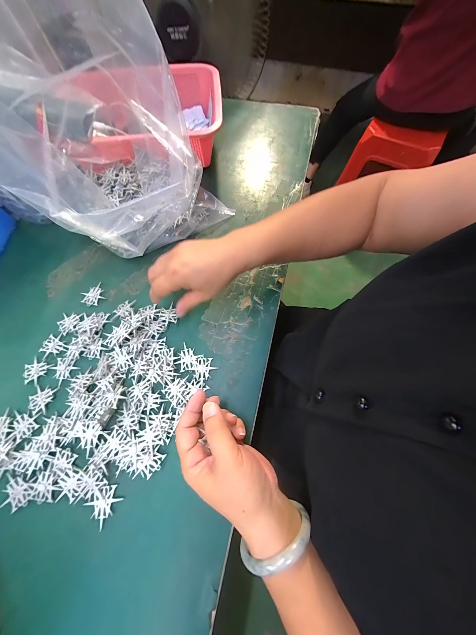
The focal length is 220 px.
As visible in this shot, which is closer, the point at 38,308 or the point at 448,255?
the point at 448,255

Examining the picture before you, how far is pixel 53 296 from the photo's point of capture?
0.349 meters

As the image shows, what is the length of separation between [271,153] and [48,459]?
60.4 centimetres

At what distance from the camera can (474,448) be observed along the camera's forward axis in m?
0.126

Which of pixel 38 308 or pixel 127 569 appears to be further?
pixel 38 308

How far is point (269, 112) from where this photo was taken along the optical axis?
51.5cm

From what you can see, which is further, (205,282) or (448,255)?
(205,282)

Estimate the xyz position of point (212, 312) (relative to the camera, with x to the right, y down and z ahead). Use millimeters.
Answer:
(-38, -8, 333)

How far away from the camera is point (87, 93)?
0.368m

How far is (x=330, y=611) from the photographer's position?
0.172 meters

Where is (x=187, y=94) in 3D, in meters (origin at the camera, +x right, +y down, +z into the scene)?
(-0.103, -0.454, 0.455)

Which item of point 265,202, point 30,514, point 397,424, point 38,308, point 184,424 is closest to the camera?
point 397,424

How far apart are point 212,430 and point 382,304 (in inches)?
7.32

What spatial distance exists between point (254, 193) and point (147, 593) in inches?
21.87

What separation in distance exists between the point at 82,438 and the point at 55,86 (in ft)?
1.774

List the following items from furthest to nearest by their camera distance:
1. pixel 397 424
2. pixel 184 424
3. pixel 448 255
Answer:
pixel 184 424, pixel 448 255, pixel 397 424

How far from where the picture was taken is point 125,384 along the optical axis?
293 millimetres

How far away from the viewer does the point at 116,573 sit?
22.9cm

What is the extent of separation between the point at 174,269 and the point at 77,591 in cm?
33.9

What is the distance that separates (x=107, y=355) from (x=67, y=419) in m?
0.086

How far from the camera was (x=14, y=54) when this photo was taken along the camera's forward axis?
348 mm

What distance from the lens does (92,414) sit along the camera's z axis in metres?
0.275

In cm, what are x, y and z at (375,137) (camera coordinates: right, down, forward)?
(54.2, -71.3, 88.4)
